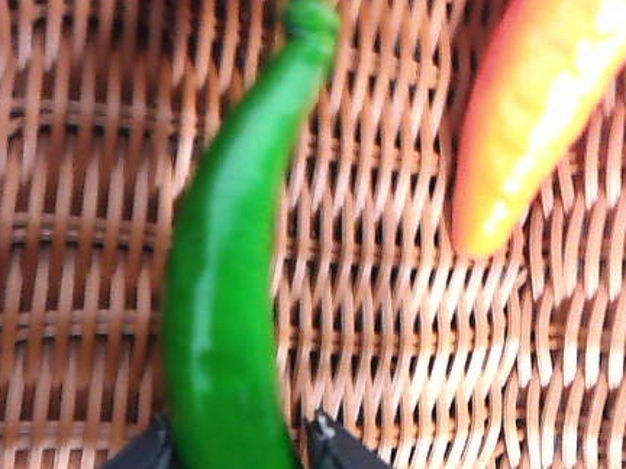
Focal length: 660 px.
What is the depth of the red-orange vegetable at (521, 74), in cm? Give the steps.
True span ≈ 2.7 cm
Endpoints: (484, 54), (590, 113)
Span in the image = √((590 − 484)² + (113 − 54)²) = 121 px
Depth = focal length × true span / span in the image = 660 × 2.7 / 121 = 14.7 cm
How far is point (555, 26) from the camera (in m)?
0.14
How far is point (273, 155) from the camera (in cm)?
12.8
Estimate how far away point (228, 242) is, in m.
0.12
